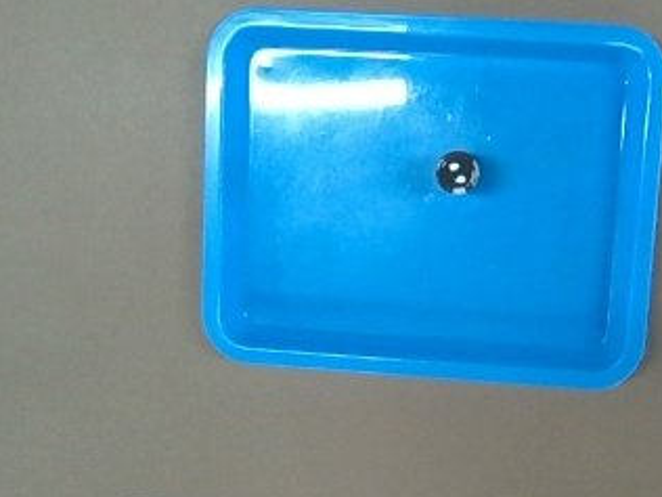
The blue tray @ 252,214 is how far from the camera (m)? 0.649m.
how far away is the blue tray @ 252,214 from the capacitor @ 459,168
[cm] 17.4cm.
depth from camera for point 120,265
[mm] 677mm.
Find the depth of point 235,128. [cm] 63.0cm.
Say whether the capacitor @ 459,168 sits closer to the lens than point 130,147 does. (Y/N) Y.
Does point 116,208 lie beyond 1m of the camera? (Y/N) N.
